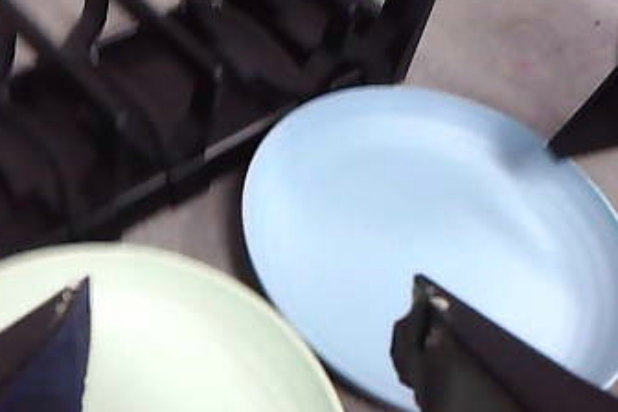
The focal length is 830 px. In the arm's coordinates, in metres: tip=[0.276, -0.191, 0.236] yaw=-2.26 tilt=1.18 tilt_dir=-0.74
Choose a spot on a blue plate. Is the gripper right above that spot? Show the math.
Blue plate: pixel (377, 186)
Where the gripper would land: below the picture
Offset right in the picture: about 0.099 m
Offset up in the picture: about 0.243 m
Picture right, in the arm's axes = (cos(yaw), sin(yaw)) = (cos(-2.26), sin(-2.26)) = (-0.636, -0.772)
Picture up, in the arm's axes = (-sin(yaw), cos(yaw)) = (0.772, -0.636)
Move = offset right * picture right + offset up * picture up = 0.099 * (-0.636, -0.772) + 0.243 * (0.772, -0.636) = (0.125, -0.231) m
New position = tip + move = (0.276, -0.191) + (0.125, -0.231) = (0.401, -0.422) m
Distance to move = sqrt(0.125^2 + (-0.231)^2) = 0.263 m
Lined up (within 0.02 m)? 0.263 >= 0.02, so no
